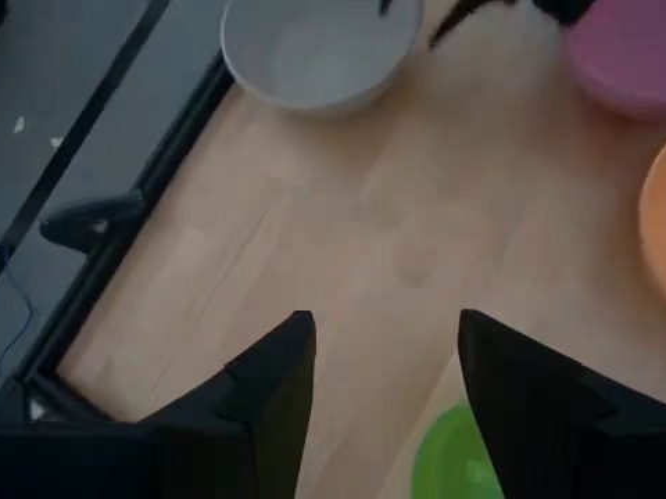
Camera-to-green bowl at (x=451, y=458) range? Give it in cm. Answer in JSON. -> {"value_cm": 32.6}
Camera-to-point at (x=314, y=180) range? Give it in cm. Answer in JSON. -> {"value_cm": 40.7}
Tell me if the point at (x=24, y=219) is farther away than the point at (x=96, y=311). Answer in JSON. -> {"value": true}
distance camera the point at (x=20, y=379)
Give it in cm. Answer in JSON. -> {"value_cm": 40.6}
